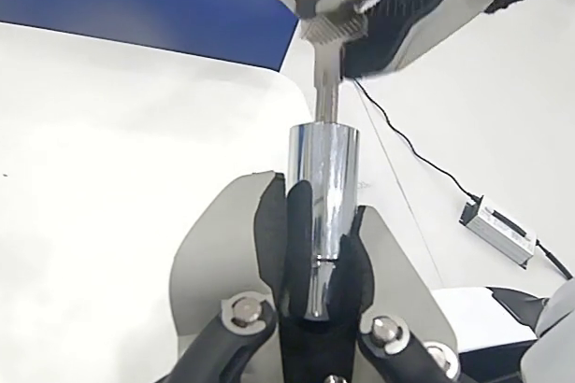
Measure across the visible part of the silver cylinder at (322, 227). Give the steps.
True size: about 5.0 cm
Edges: (322, 121), (322, 319)
Apparent size = 319 - 121 = 198 px
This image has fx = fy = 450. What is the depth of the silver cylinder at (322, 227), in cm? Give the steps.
Depth = focal length * true size / apparent size = 450 * 5.0 / 198 = 11.4 cm
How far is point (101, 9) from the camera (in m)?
0.582
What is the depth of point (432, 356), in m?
0.083
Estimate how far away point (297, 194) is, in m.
0.112
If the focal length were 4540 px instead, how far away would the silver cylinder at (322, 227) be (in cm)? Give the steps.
Depth = focal length * true size / apparent size = 4540 * 5.0 / 198 = 114.6 cm
